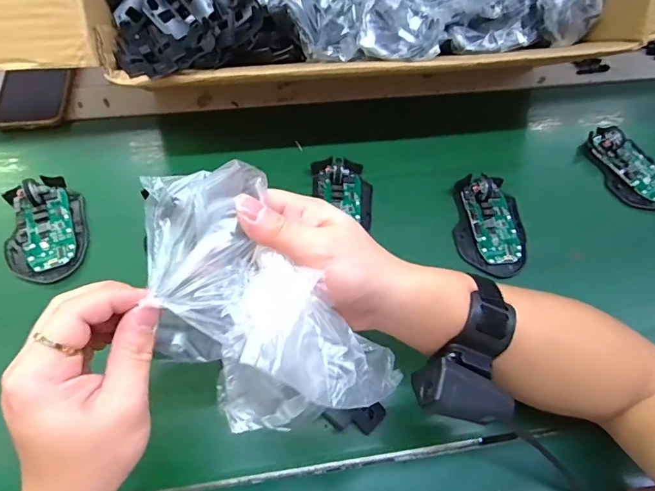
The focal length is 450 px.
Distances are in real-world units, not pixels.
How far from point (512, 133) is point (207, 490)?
49.8 cm

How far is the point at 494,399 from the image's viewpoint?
1.038 feet

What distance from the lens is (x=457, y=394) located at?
0.979 ft

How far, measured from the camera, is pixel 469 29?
448 mm

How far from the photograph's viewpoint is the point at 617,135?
1.687ft

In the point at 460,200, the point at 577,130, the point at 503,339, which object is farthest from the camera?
the point at 577,130

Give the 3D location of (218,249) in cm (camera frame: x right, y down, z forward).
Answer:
(-6.9, 0.3, 28.9)

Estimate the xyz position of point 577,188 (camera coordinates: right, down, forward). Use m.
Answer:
(0.288, -0.066, 0.517)

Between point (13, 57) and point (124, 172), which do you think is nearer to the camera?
point (13, 57)

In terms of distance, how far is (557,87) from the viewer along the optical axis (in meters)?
0.592

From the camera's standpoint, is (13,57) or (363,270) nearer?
(363,270)

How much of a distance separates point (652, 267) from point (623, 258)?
0.029m

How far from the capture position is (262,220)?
0.287m

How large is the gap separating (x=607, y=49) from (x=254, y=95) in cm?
37.8

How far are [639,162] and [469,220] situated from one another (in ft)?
0.749

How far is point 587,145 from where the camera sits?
53.5 cm

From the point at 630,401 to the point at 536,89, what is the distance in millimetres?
428

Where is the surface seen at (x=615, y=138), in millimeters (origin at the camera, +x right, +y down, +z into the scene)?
(331, -124, 517)

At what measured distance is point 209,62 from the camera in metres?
0.412

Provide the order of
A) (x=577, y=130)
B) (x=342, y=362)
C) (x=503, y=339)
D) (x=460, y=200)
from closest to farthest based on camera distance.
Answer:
(x=342, y=362) < (x=503, y=339) < (x=460, y=200) < (x=577, y=130)

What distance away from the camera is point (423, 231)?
51.6 centimetres

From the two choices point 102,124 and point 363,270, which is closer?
point 363,270

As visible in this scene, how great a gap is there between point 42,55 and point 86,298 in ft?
0.777
